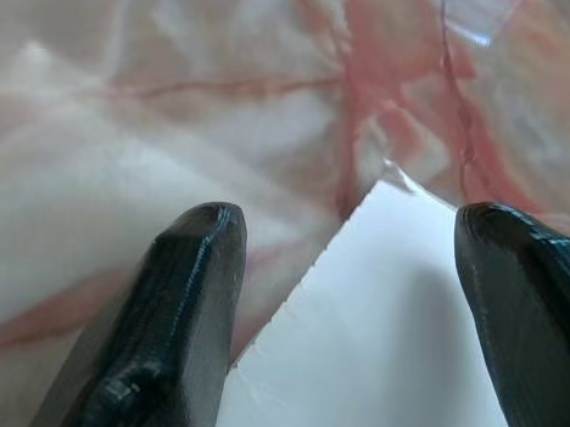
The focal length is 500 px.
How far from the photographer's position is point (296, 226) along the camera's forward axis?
121 millimetres

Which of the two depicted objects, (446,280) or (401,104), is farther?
(401,104)

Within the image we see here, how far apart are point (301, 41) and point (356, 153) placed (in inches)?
2.03

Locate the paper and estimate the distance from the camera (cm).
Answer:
(408, 366), 10.5 cm

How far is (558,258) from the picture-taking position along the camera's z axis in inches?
2.72

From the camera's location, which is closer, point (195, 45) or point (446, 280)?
point (446, 280)

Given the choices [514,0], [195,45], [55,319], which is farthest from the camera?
[514,0]

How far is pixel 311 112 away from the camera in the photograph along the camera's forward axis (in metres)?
0.148

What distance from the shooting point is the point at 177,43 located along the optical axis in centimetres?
14.9

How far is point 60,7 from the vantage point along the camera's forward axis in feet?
0.471

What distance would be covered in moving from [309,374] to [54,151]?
7.6 centimetres

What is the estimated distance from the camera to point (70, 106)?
0.124 m

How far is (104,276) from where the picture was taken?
10.2 centimetres

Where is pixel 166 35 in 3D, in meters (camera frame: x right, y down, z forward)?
(-0.036, -0.054, 0.149)

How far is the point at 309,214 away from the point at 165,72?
0.059m

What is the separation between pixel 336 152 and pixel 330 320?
0.052 m

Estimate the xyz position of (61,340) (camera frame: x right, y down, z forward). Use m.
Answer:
(-0.041, 0.023, 0.094)

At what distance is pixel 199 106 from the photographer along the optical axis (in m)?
0.136
